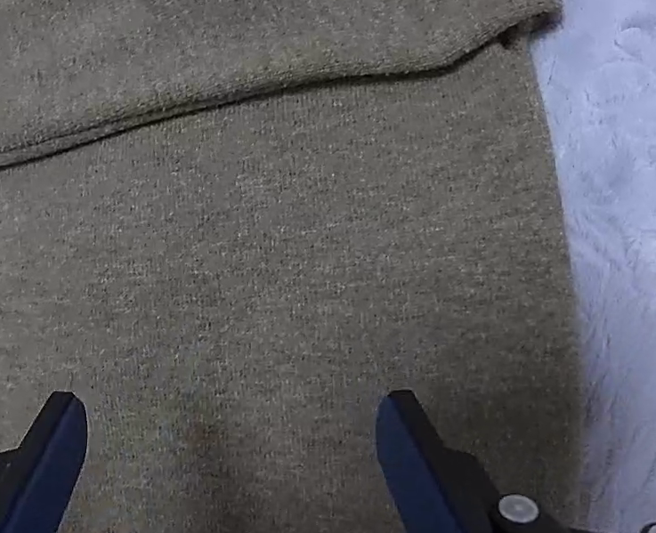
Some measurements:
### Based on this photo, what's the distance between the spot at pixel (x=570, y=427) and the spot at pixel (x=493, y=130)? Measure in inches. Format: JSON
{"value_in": 3.6}

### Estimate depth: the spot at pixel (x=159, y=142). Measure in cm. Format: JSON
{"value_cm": 18.1}

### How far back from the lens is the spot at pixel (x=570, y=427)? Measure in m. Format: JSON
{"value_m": 0.142}

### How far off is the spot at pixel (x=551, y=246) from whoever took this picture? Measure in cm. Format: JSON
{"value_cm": 15.4}

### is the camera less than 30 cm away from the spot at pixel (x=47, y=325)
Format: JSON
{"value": true}

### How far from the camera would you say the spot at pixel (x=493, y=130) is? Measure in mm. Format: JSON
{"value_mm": 162}

